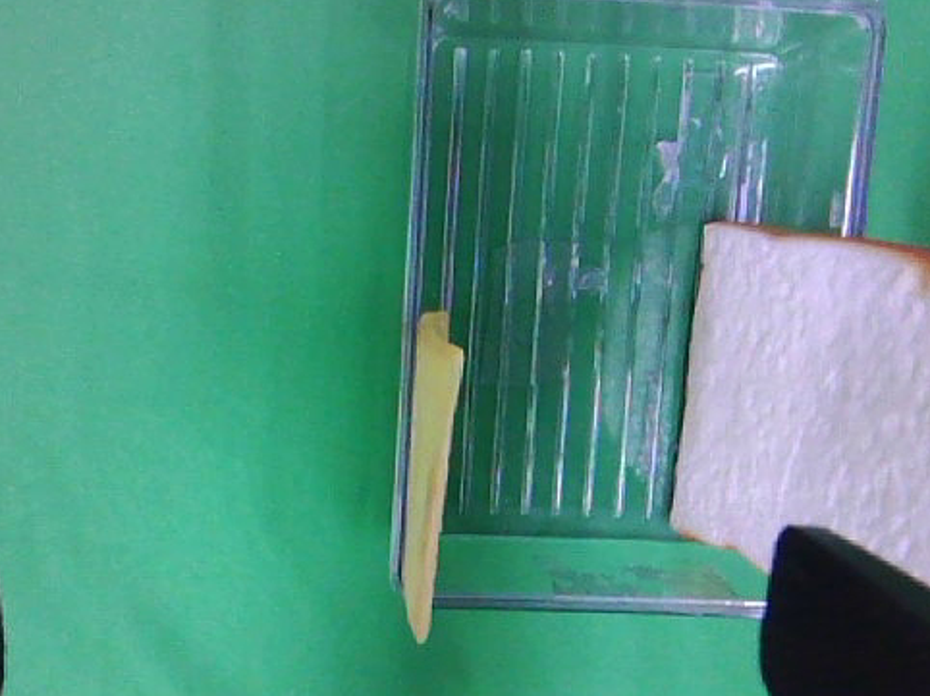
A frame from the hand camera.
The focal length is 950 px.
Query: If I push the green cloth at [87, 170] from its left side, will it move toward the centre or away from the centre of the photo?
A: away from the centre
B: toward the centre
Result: B
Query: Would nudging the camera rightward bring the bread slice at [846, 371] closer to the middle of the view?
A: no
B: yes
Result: B
